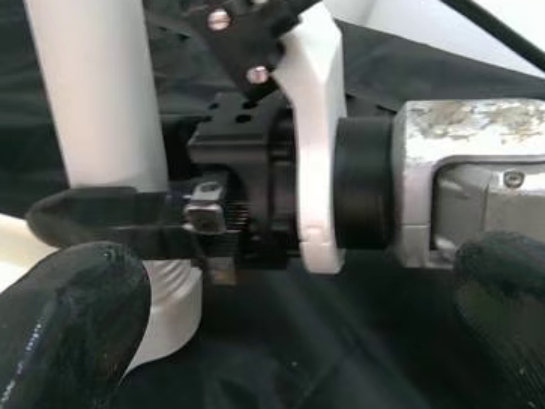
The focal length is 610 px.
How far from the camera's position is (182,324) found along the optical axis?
27.8 centimetres

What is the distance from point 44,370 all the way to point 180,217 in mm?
159

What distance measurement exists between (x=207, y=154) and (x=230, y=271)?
0.05 m

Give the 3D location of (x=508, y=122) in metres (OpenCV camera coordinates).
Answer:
(0.076, -0.026, 0.200)

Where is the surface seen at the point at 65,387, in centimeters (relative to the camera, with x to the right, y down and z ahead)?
(-2.3, 2.0, 6.7)

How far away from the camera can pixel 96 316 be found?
7.8cm

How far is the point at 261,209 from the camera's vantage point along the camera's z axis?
0.22 meters

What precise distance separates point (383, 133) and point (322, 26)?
1.67 inches

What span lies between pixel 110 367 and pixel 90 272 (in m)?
0.01

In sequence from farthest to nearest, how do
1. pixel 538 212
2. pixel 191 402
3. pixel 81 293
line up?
pixel 191 402 > pixel 538 212 > pixel 81 293

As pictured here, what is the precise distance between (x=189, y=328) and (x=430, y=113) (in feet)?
0.49

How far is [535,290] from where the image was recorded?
8.0 cm

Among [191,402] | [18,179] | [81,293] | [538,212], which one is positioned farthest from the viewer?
[18,179]

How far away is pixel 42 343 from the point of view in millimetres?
65

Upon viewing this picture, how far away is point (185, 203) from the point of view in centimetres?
22.1

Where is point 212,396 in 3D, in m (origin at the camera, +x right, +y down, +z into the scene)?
(-0.026, 0.084, 0.266)

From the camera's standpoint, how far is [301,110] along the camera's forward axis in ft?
0.65

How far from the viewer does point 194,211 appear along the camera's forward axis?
21.3 cm

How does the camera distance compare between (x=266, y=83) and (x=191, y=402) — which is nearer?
(x=266, y=83)

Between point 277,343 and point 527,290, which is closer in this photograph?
point 527,290

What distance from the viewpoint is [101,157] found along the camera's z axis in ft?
0.77

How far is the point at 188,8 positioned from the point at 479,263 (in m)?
0.13

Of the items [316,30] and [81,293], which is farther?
[316,30]
